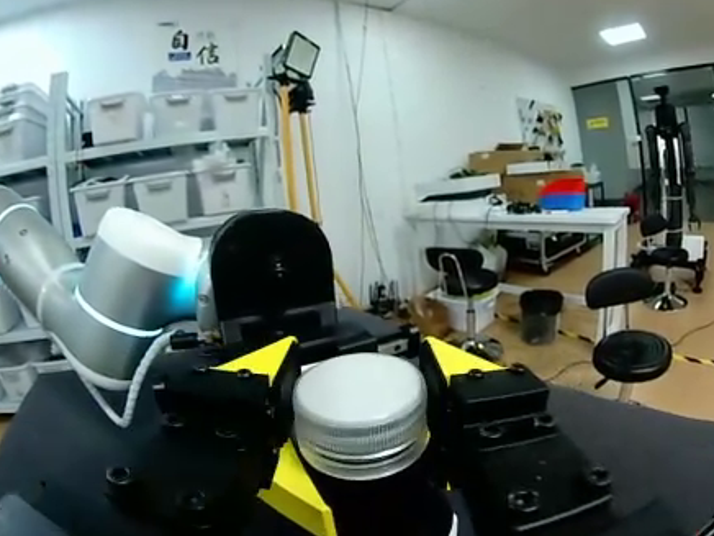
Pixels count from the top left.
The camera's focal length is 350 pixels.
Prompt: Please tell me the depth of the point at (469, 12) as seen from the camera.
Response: That's 249.8 cm.

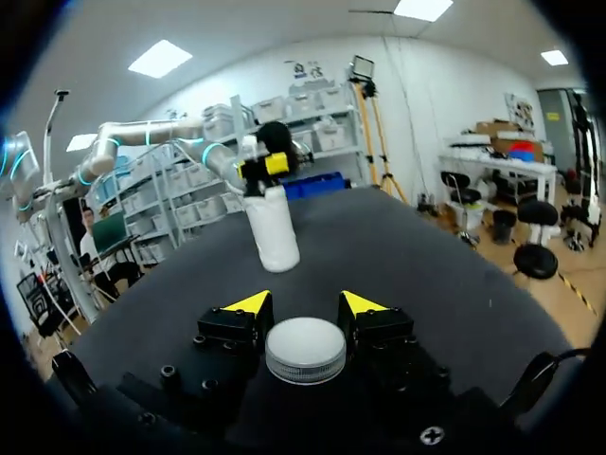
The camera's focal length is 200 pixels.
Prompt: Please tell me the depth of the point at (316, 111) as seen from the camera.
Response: That's 169.9 cm.

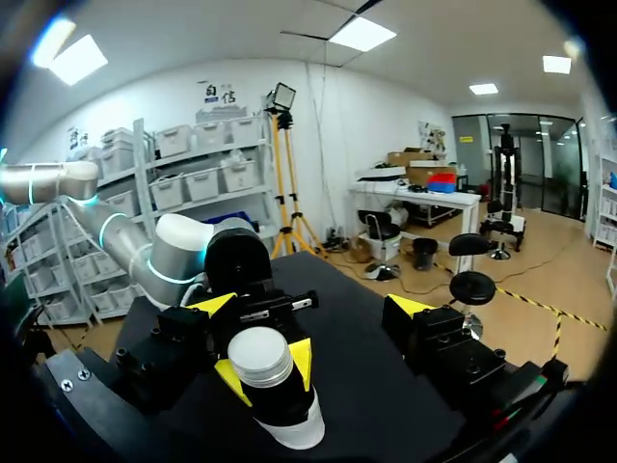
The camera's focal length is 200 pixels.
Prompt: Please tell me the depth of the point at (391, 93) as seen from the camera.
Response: That's 278.6 cm.

